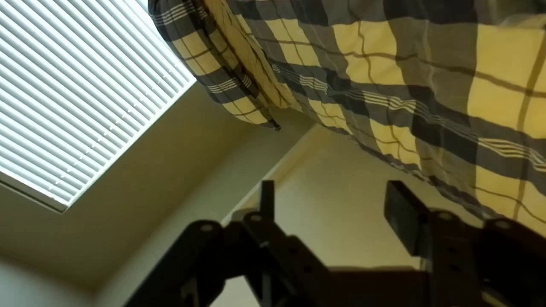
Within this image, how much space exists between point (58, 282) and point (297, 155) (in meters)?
1.913

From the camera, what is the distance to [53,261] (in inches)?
83.22

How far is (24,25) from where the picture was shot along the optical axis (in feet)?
4.595

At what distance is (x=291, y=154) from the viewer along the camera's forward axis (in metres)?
1.875

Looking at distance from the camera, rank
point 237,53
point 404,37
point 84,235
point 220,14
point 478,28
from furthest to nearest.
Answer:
point 84,235 > point 237,53 > point 220,14 > point 404,37 > point 478,28

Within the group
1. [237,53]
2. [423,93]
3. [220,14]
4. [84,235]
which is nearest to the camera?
[423,93]

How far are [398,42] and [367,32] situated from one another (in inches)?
2.78

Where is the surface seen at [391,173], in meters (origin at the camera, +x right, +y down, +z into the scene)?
(0.567, 0.087, 1.516)

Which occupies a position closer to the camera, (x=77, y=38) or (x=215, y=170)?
(x=77, y=38)

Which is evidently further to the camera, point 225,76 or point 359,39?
point 225,76

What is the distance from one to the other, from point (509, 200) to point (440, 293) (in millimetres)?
607

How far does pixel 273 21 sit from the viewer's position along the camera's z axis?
2.910 feet

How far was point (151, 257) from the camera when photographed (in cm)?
228.6

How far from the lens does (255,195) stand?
2028mm

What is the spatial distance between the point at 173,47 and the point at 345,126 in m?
0.771

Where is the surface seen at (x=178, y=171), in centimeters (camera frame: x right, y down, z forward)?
(-68.0, 11.3, 221.2)

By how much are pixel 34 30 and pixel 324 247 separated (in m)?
1.697

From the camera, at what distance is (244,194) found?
2.095 m

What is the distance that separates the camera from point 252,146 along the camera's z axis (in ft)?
7.259

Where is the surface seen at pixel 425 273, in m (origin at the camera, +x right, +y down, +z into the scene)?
(0.046, 0.036, 0.094)

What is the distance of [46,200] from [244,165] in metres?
1.208

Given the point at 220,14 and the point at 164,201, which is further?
the point at 164,201

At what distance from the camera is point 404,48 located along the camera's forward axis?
0.541m
